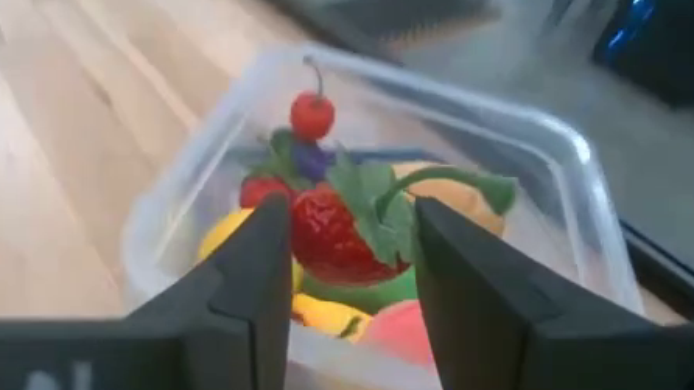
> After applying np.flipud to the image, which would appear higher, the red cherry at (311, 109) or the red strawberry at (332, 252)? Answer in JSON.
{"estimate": "the red strawberry"}
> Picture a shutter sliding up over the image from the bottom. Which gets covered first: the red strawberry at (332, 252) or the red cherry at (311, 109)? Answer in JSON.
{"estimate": "the red strawberry"}
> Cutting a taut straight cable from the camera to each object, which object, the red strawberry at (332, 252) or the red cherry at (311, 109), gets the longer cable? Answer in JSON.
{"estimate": "the red cherry"}
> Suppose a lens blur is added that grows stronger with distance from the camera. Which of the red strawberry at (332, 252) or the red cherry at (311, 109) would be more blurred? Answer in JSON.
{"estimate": "the red cherry"}
